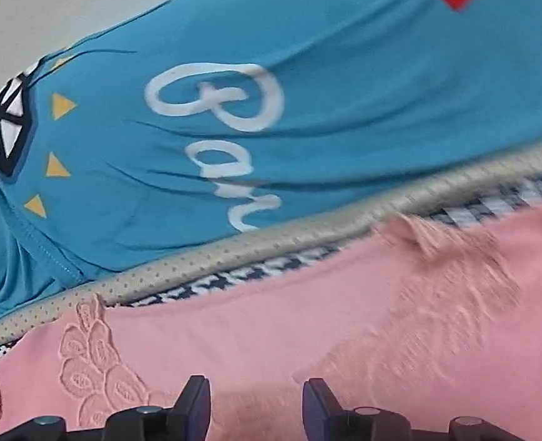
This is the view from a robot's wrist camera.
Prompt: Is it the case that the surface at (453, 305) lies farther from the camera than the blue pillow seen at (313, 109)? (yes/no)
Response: No

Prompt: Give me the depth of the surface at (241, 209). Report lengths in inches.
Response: 12 inches

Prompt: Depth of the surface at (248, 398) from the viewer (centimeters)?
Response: 20 centimeters

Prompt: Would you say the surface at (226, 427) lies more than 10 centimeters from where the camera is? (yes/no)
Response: Yes

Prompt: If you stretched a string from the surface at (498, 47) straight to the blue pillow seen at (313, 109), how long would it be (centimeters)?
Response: 13 centimeters

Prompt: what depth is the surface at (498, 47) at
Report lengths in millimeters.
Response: 253 millimeters

